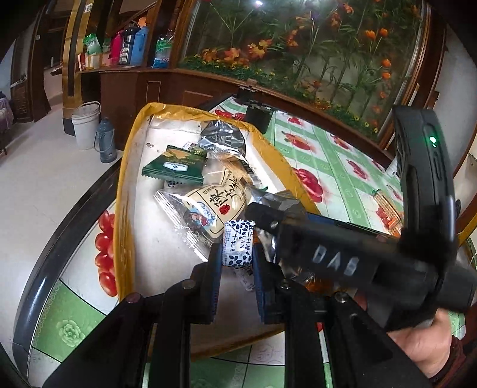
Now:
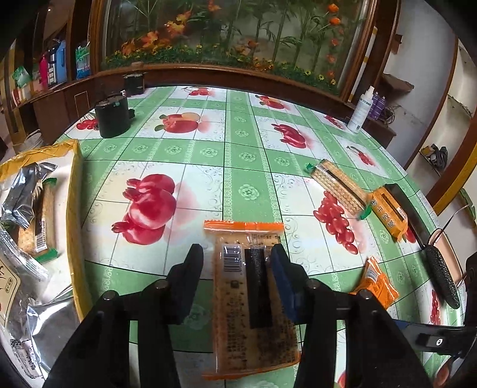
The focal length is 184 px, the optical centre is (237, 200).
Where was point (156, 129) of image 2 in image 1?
[285, 140]
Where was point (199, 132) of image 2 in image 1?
[313, 152]
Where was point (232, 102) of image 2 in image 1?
[318, 136]
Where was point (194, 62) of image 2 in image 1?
[266, 87]
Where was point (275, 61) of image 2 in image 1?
[332, 103]
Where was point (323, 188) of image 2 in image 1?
[377, 202]
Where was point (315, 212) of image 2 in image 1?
[376, 212]
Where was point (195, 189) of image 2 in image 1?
[327, 184]
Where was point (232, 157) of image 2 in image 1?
[336, 173]
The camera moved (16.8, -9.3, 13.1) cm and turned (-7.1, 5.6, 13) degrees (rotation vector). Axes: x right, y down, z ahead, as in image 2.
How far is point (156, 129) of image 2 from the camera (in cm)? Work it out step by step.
In image 1: (285, 140)
Lens distortion: too large to triangulate
Depth by eye ~ 26.2 cm
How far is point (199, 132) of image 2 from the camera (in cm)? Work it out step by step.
In image 1: (313, 152)
Lens distortion: too large to triangulate
Depth by eye ~ 27.2 cm
